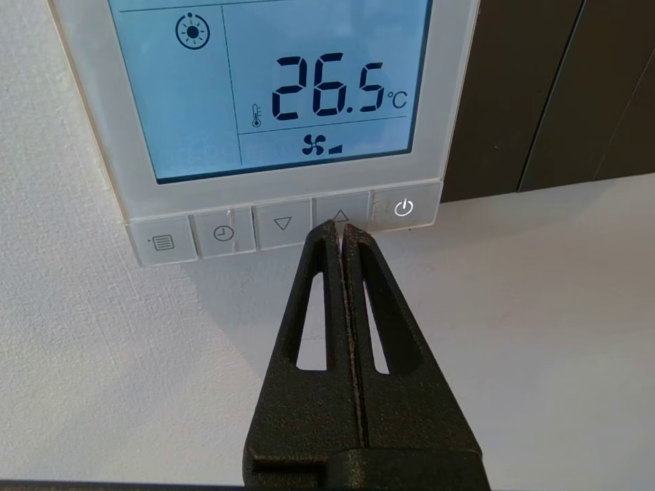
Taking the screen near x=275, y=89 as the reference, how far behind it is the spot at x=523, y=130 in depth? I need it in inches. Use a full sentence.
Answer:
Relative to the camera, the spot at x=523, y=130 is deeper than the screen near x=275, y=89 by 1.5 inches.
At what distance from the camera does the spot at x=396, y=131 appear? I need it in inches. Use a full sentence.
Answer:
The spot at x=396, y=131 has a depth from the camera of 4.4 inches.
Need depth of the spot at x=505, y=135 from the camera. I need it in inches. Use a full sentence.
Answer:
The z-distance from the camera to the spot at x=505, y=135 is 5.3 inches.
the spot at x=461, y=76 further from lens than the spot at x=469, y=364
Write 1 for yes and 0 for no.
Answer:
0
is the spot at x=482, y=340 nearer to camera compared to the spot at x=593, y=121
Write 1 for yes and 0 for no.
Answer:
0
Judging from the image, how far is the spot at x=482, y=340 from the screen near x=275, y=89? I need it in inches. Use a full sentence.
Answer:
The estimated distance from the screen near x=275, y=89 to the spot at x=482, y=340 is 5.8 inches.
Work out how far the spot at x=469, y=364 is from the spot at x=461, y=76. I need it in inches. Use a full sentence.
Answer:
The Euclidean distance from the spot at x=469, y=364 to the spot at x=461, y=76 measures 5.6 inches.
